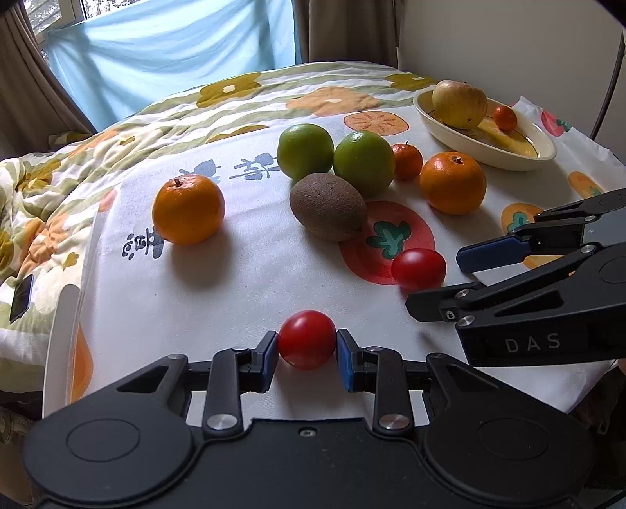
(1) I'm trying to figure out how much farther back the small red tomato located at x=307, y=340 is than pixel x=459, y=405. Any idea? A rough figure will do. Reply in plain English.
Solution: Seen from the camera, the small red tomato located at x=307, y=340 lies further off than pixel x=459, y=405 by about 75 mm.
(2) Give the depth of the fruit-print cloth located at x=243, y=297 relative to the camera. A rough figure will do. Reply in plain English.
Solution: Looking through the camera, the fruit-print cloth located at x=243, y=297 is about 193 mm away.
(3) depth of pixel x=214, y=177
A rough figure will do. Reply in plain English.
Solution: The camera depth at pixel x=214, y=177 is 284 mm.
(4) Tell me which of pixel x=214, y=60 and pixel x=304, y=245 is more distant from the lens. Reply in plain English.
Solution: Of the pair pixel x=214, y=60 and pixel x=304, y=245, the one farther out is pixel x=214, y=60.
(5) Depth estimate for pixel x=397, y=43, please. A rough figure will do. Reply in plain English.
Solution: Looking through the camera, pixel x=397, y=43 is about 1124 mm away.
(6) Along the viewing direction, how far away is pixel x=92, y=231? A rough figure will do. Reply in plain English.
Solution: Pixel x=92, y=231 appears at a camera distance of 236 mm.
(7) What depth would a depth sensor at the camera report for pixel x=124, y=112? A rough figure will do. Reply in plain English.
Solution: The distance between the lens and pixel x=124, y=112 is 1166 mm.
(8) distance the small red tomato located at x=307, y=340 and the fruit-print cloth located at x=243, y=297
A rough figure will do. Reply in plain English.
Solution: The actual distance between the small red tomato located at x=307, y=340 and the fruit-print cloth located at x=243, y=297 is close to 72 mm.
